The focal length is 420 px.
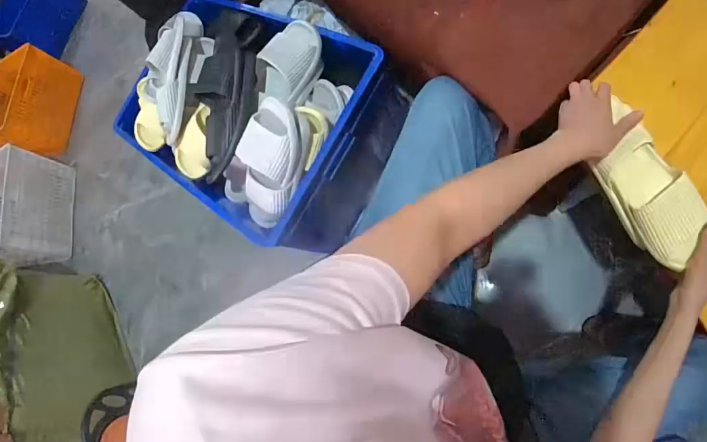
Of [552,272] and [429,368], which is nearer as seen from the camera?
[429,368]

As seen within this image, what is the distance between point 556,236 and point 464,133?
555mm

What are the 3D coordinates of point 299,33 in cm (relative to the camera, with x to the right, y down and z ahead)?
(-11.3, -40.2, 83.0)

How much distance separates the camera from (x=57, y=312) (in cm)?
112.8

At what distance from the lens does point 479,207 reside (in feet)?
1.38

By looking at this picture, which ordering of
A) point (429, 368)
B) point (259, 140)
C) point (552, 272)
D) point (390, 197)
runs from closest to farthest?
point (429, 368) < point (390, 197) < point (259, 140) < point (552, 272)

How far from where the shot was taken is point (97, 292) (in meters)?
1.41

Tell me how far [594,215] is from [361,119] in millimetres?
669

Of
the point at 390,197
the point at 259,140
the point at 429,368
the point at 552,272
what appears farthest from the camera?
the point at 552,272

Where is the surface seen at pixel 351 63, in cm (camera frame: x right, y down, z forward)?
(-0.1, -41.7, 105.3)

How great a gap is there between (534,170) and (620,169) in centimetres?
18.3

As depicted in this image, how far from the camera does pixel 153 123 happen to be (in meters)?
0.97

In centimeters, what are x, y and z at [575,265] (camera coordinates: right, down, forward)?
(57.7, 12.7, 97.8)

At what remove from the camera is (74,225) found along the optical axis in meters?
1.64

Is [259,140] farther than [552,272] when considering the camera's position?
No

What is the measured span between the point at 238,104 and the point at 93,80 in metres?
1.67

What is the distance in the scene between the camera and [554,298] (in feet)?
3.25

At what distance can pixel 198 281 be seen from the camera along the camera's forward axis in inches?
52.86

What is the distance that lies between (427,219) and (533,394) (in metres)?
0.35

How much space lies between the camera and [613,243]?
0.94 m

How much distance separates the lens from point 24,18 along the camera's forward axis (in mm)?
1728

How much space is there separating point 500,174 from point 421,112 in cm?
21.9
